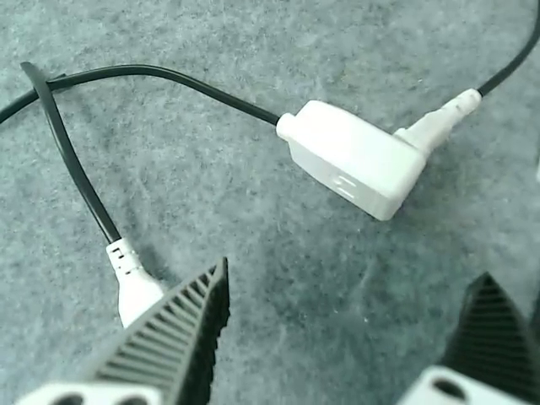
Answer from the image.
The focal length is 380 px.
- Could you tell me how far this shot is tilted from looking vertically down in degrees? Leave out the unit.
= 19
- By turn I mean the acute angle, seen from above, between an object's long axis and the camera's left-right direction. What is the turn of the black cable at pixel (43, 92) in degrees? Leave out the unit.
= 56
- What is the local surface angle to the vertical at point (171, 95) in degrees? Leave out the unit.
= 90
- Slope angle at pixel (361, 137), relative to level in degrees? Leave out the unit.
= 3
